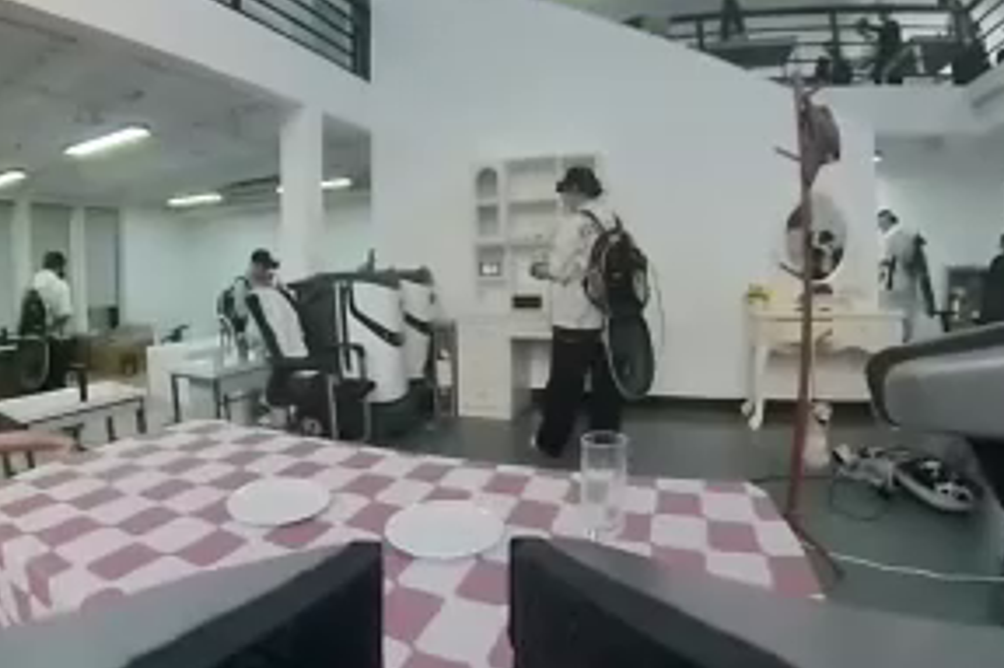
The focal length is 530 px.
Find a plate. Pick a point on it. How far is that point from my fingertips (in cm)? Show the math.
Where the fingertips would meet: at (476, 530), depth ~ 11.0 cm
Plate: at (435, 529), depth ~ 66.5 cm
Ahead = object depth - fingertip depth = 66.5 - 11.0 = 55.5 cm
Right of the fingertips ~ -1.4 cm
Down from the fingertips ~ 26.8 cm
Straight-line distance = sqrt(ahead**2 + right**2 + down**2) = sqrt(55.5**2 + (-1.4)**2 + 26.8**2) = 61.6 cm
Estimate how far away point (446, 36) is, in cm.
427.0
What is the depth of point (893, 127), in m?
4.08
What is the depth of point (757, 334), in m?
3.21
